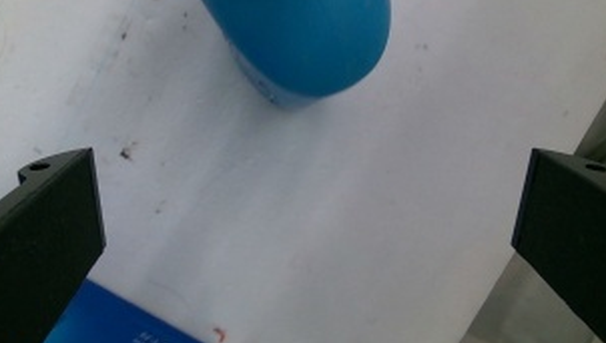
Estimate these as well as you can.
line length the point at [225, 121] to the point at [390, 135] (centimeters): 10.7
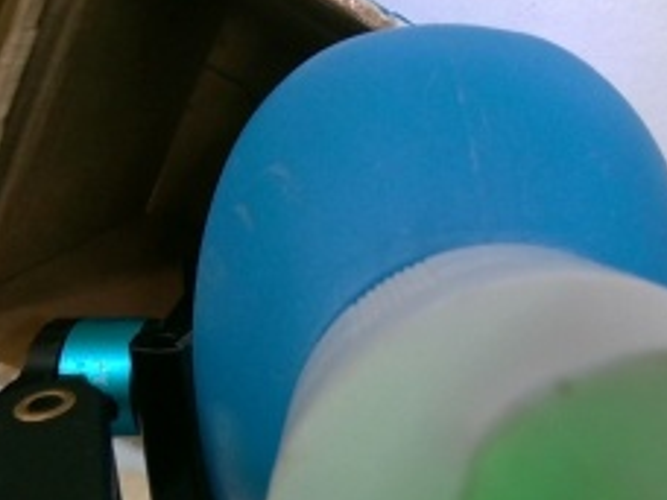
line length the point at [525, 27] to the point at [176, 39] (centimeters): 14.6
